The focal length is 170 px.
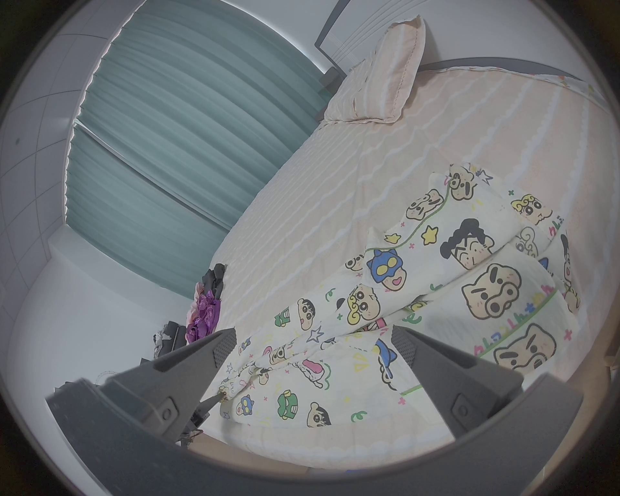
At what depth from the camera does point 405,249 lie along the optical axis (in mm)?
175

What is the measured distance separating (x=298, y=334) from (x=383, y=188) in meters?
0.286

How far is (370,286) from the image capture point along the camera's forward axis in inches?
6.86

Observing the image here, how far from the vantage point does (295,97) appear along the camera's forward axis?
113.0 centimetres

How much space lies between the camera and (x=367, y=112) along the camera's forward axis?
42.9 cm

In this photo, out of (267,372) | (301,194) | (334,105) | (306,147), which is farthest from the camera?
(306,147)

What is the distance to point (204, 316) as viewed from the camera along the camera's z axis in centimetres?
60.1

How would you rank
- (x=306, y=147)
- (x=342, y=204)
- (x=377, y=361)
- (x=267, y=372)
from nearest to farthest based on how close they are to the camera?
(x=377, y=361) → (x=267, y=372) → (x=342, y=204) → (x=306, y=147)

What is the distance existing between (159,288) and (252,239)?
243.1 cm

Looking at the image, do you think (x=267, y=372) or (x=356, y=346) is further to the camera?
(x=267, y=372)

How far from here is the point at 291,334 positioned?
0.855 ft

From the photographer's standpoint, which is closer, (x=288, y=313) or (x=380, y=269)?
(x=380, y=269)

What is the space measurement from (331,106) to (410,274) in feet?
3.153

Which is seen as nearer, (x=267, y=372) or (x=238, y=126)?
(x=267, y=372)

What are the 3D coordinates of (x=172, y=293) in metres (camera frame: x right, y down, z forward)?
(-2.109, 0.691, 2.074)

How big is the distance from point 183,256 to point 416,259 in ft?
7.774

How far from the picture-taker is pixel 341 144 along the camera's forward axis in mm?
520

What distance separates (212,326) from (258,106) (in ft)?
5.200

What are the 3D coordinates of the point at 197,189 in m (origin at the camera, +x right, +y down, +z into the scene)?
(-1.103, -0.572, 1.400)

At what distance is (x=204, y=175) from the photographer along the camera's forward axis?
1343mm

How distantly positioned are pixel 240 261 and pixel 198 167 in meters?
1.219

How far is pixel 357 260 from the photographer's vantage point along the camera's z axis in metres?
0.234

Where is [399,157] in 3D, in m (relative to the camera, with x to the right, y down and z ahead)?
(0.175, -0.177, 0.277)
